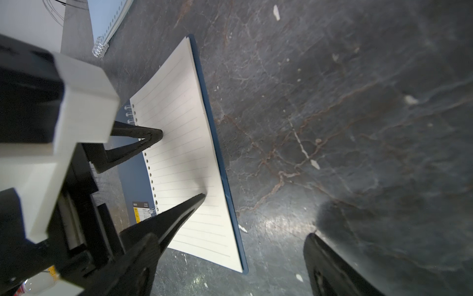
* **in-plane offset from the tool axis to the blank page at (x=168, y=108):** Left 2.9 in and up 1.6 in
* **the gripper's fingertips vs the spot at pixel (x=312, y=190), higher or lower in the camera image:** Lower
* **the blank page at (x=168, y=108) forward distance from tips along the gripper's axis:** 4.9 in
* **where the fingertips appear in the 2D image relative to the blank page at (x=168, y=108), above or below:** Below
